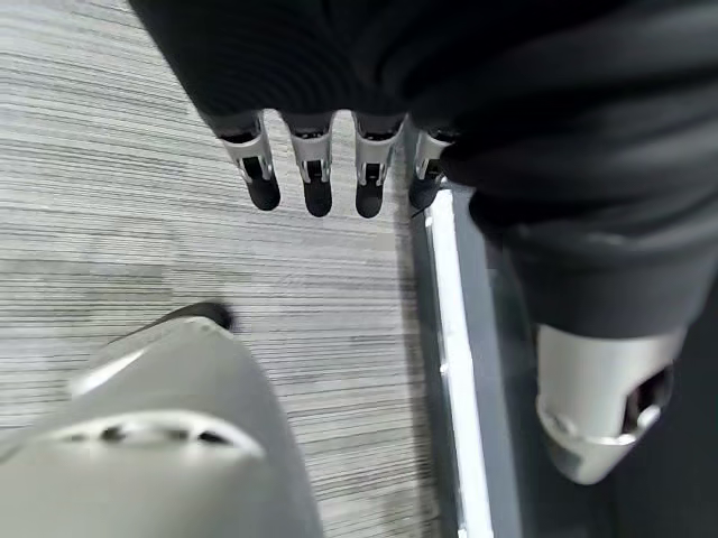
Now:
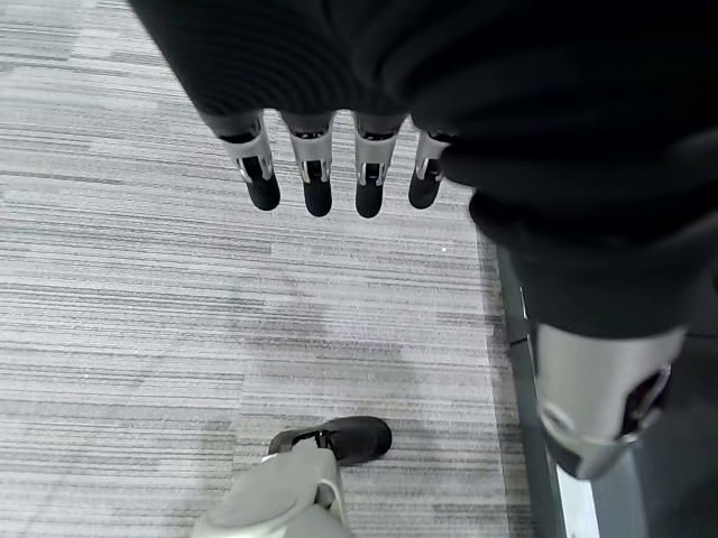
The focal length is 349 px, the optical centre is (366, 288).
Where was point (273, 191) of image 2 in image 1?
on the gripper
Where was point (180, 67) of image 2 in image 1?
on the gripper
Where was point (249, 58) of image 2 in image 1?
on the gripper
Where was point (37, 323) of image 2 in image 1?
out of view
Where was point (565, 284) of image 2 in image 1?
on the gripper
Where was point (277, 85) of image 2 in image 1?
on the gripper
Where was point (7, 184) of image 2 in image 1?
out of view
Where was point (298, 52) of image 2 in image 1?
on the gripper
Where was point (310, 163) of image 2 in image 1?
on the gripper
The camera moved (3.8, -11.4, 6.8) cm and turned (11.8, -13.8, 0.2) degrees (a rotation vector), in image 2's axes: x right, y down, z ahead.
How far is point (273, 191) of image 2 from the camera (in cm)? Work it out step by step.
Match in image 1: it moves with the camera, so can't triangulate
Estimated depth ≈ 17.7 cm
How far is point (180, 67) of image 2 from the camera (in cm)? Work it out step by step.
Match in image 1: it moves with the camera, so can't triangulate
Estimated depth ≈ 6.9 cm
